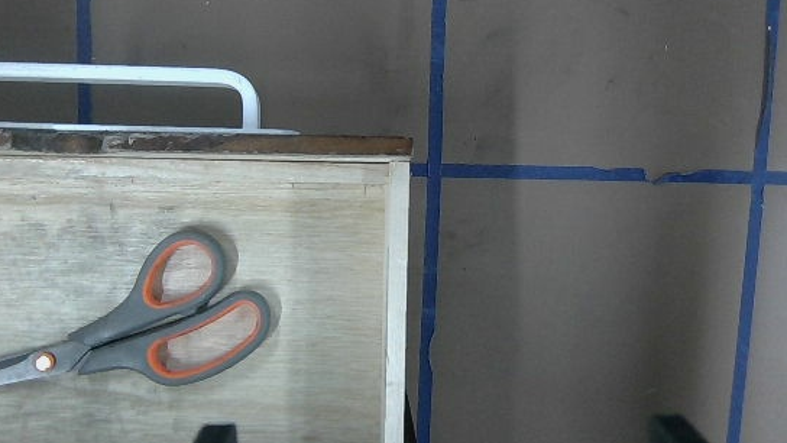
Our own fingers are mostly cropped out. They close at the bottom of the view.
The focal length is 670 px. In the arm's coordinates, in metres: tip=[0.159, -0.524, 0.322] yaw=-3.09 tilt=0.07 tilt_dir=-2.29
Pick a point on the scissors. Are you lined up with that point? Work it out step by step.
Scissors: pixel (135, 338)
Where the gripper would land: (399, 289)
Error right in the image ≈ -0.139 m
Error up in the image ≈ -0.029 m
Image right, in the arm's axes = (cos(yaw), sin(yaw)) = (cos(-3.09), sin(-3.09)) = (-0.999, -0.052)
Image up, in the arm's axes = (-sin(yaw), cos(yaw)) = (0.052, -0.999)
Move = error right * image right + error up * image up = -0.139 * (-0.999, -0.052) + (-0.029) * (0.052, -0.999) = (0.137, 0.036) m
New position = tip + move = (0.159, -0.524) + (0.137, 0.036) = (0.296, -0.488) m
Distance to move = sqrt(0.137^2 + 0.036^2) = 0.142 m
Lined up (within 0.02 m)? 0.142 >= 0.02, so no
